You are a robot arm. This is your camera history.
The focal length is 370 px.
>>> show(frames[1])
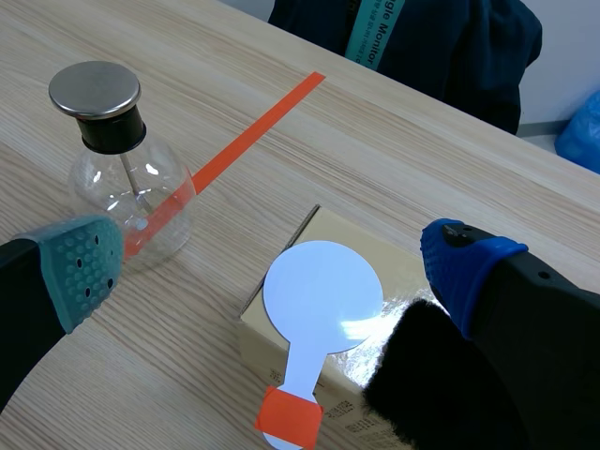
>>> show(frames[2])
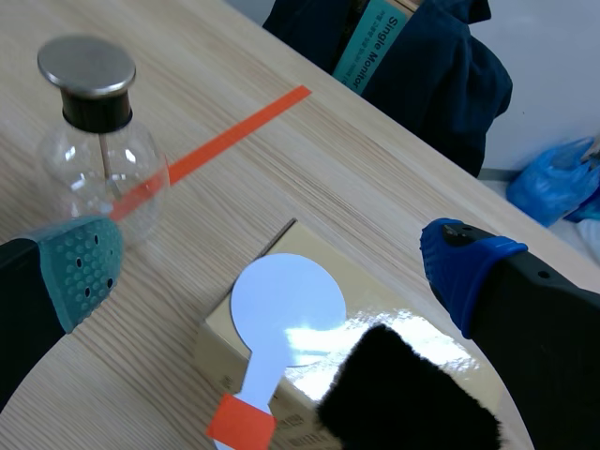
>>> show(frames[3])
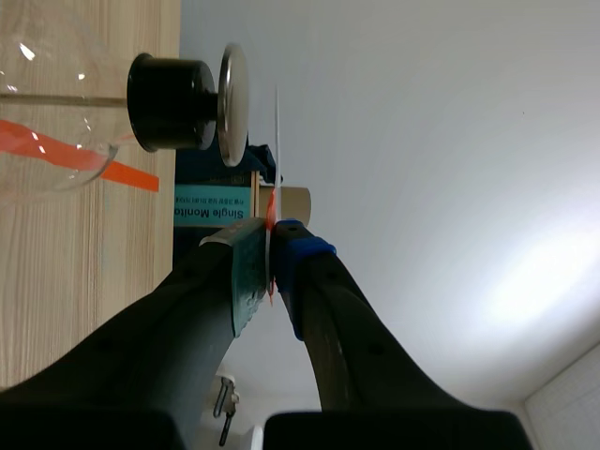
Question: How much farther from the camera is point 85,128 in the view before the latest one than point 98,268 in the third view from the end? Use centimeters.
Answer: 12.6

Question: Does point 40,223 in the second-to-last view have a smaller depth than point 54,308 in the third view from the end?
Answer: no

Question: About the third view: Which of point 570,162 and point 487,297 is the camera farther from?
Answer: point 487,297

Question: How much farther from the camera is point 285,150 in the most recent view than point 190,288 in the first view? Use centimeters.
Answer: 76.5

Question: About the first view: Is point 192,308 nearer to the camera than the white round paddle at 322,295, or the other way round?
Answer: white round paddle at 322,295

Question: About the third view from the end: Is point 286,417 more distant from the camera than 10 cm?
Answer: yes

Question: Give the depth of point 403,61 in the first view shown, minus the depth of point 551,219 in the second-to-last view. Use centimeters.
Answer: -101.1

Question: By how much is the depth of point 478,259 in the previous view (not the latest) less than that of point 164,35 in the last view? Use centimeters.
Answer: 37.9

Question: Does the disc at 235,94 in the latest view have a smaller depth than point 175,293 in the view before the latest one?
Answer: yes

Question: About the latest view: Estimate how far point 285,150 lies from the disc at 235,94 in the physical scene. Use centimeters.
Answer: 95.6

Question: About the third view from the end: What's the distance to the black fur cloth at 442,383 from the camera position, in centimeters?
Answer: 18.5

